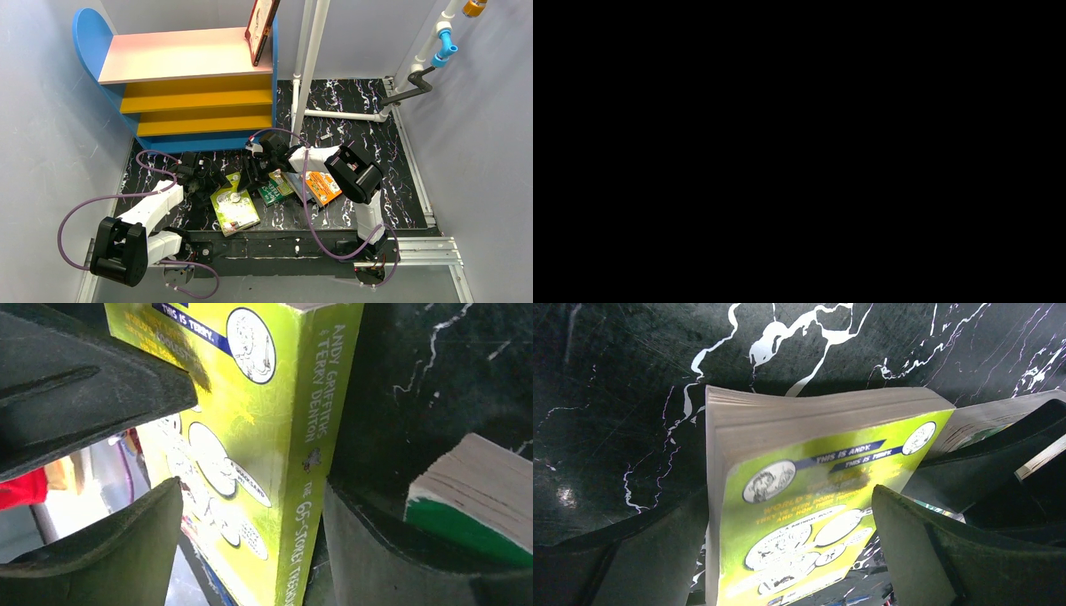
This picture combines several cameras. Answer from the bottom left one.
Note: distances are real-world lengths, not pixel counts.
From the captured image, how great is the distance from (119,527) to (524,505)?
0.298ft

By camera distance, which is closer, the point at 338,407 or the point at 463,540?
the point at 463,540

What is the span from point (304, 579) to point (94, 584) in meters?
0.140

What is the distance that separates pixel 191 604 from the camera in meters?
0.455

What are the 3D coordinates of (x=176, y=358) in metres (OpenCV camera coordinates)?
(-0.036, -0.039, 0.153)

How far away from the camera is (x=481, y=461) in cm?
9.6

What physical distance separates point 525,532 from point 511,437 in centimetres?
2.9

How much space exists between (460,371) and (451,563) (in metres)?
0.056

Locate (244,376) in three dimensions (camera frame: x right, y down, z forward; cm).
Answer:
(-0.7, -2.5, 12.2)

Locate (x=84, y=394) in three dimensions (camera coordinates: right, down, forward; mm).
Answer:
(-62, -20, 128)

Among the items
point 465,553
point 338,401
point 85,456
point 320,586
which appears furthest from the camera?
point 85,456

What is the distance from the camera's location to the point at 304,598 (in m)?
0.222

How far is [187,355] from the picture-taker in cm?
14.4

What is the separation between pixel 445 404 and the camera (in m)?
0.109

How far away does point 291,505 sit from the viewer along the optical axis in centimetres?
14.5

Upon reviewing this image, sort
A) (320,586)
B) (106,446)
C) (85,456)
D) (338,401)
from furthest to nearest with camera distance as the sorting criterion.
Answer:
1. (85,456)
2. (106,446)
3. (320,586)
4. (338,401)

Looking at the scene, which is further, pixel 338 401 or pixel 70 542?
pixel 338 401

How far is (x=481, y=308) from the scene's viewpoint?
0.092 meters

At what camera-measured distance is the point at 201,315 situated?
0.407ft

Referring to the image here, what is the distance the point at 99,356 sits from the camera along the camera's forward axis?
0.122 metres

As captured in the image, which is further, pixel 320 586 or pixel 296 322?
pixel 320 586

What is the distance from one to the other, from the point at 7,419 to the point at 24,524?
2.217m

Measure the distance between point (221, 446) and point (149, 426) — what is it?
0.269 ft
